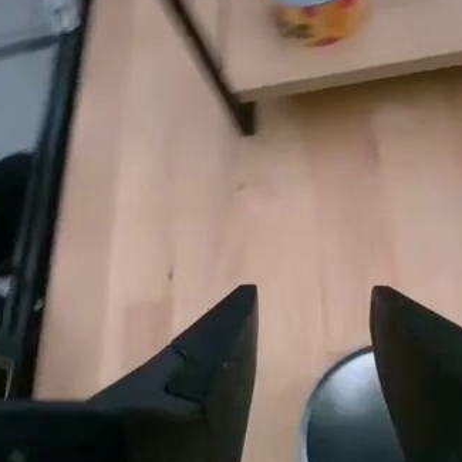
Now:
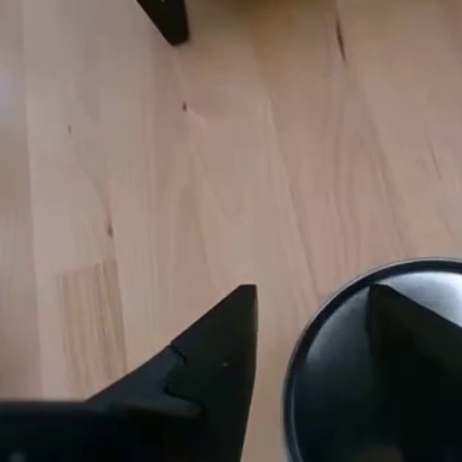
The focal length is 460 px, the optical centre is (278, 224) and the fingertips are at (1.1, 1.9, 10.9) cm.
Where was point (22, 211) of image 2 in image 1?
[102, 248]
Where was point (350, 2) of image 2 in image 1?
[383, 124]
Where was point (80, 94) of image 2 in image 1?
[162, 164]
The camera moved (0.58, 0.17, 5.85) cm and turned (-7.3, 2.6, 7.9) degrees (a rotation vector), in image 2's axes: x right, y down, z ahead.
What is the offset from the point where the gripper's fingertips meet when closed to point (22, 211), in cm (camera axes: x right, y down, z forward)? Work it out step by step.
Same point in image 1: (102, 248)
Lens distortion: small
With the camera's turn undone = (102, 248) rotated by (7.3, -2.6, -7.9) degrees = (79, 215)
Parallax in x = 79 - 22 = 57 px
Pixels from centre = 79 - 278 = -199 px
Depth = (focal length × move right - pixels from centre × move ahead) / parallax = (460 × 0.58 - (-199) × 5.85) / 57 = (266.8 - (-1164.15)) / 57 = 1430.95 / 57 = 25.1 cm
Right of the camera ≈ -14.1 cm
Down from the camera ≈ -0.8 cm
Offset = (right, down, depth) - fingertips = (-14.1, -0.8, 25.1) - (1.1, 1.9, 10.9) = (-15.2, -2.7, 14.2) cm
Would closing now pinch that exact spot? no
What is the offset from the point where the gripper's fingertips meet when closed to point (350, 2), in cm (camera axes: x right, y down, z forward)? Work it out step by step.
Same point in image 1: (383, 124)
Lens distortion: small
With the camera's turn undone = (383, 124) rotated by (7.3, -2.6, -7.9) degrees = (346, 49)
Parallax in y = 49 - 2 = 47 px
Pixels from centre = 49 - 224 = -175 px
Depth = (focal length × move down - pixels from centre × move ahead) / parallax = (460 × 0.17 - (-175) × 5.85) / 47 = (78.2 - (-1023.75)) / 47 = 1101.95 / 47 = 23.4 cm
Right of the camera = (x - centre x) × depth / focal length = (350 - 278) × 23.4 / 460 = 3.7 cm
Down from the camera = (y - centre y) × depth / focal length = (2 - 224) × 23.4 / 460 = -11.3 cm
Offset = (right, down, depth) - fingertips = (3.7, -11.3, 23.4) - (1.1, 1.9, 10.9) = (2.6, -13.2, 12.5) cm
Would closing now pinch that exact spot? no
